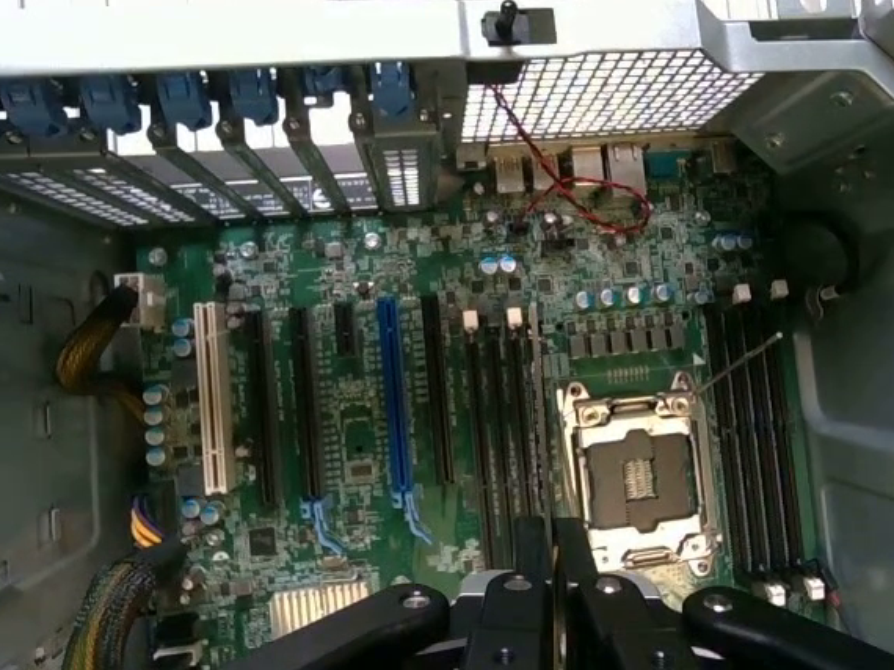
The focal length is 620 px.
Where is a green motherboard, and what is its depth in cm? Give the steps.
Pixel: (614, 311)
Edges: (159, 455), (753, 347)
Span in pixels = √((753 − 159)² + (455 − 347)²) = 604 px
Actual span ≈ 29.3 cm
Distance = focal length × actual span / span in pixels = 620 × 29.3 / 604 = 30.1 cm
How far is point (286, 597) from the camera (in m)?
0.282
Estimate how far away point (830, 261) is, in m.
0.289
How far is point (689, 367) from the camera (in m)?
0.317
